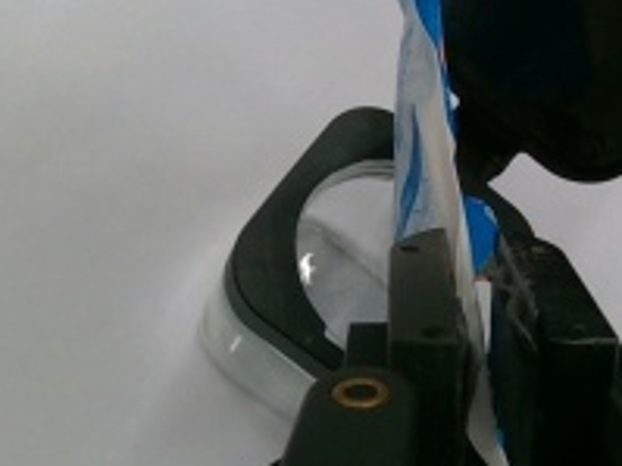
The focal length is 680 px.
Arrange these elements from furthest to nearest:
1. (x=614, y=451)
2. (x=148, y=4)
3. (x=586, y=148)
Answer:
(x=148, y=4), (x=586, y=148), (x=614, y=451)

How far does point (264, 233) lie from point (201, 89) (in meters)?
0.121

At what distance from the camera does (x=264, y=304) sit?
0.167m

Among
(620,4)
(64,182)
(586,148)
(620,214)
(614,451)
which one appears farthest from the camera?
(620,214)

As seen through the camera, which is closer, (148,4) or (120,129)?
(120,129)

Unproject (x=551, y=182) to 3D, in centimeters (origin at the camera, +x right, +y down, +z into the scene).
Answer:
(11.2, -2.4, 30.6)

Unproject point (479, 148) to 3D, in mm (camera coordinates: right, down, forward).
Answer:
(51, -25, 200)

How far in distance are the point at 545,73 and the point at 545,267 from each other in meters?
0.098

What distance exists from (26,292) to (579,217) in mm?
229

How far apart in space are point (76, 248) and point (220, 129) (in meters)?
0.070

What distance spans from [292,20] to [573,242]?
0.518 feet

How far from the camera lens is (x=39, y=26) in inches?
10.61

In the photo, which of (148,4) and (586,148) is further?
(148,4)

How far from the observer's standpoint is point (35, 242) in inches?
9.47

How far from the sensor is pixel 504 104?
7.35 inches

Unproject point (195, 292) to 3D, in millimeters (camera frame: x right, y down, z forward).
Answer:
(-40, 21, 248)

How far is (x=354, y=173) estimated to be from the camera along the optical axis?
0.634ft

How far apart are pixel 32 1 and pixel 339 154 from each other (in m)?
0.153

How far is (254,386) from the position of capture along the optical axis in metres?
0.227

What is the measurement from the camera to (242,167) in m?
0.270

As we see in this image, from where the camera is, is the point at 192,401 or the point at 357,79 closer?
the point at 192,401

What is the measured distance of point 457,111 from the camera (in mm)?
196

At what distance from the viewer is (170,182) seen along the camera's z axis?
0.853ft
